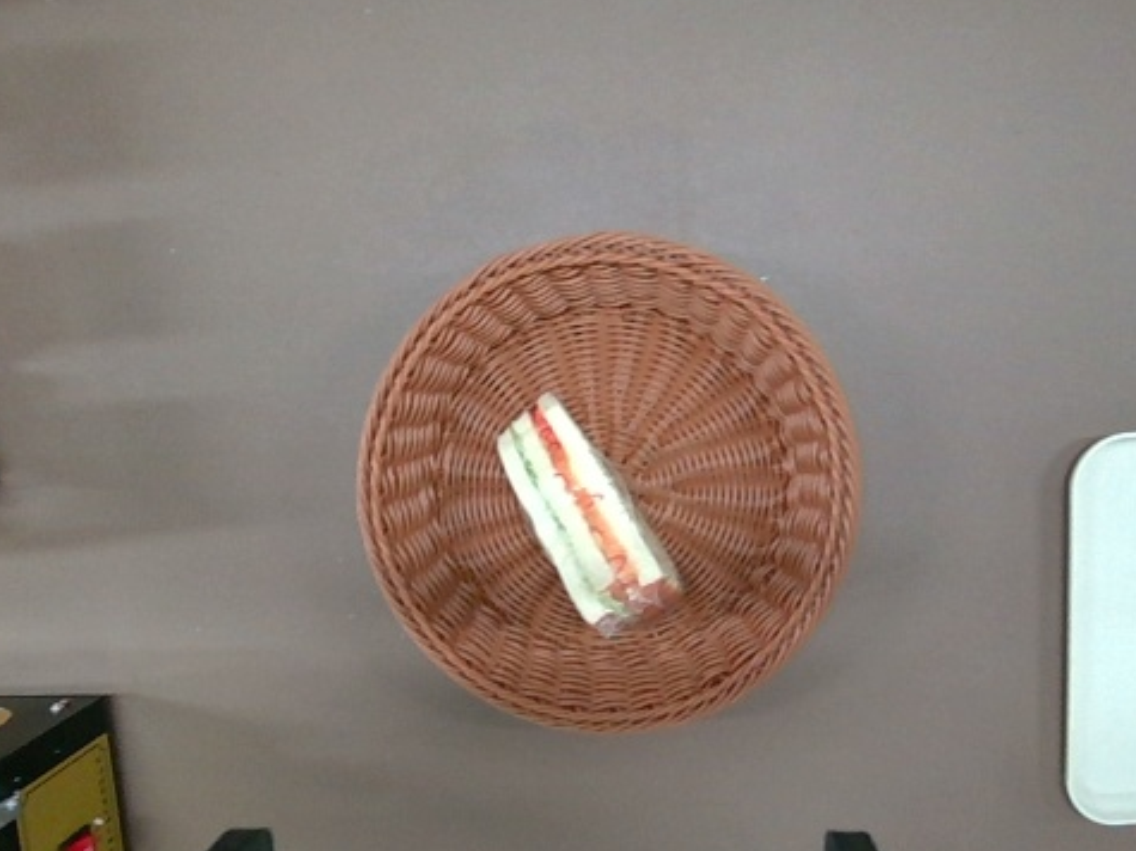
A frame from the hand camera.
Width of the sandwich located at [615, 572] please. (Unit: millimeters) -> 55 mm.
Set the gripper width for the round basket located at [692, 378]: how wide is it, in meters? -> 0.290 m.
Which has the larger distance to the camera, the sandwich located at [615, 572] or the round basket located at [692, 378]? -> The round basket.
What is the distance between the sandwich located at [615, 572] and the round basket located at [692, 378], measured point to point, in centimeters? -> 15.3 cm.
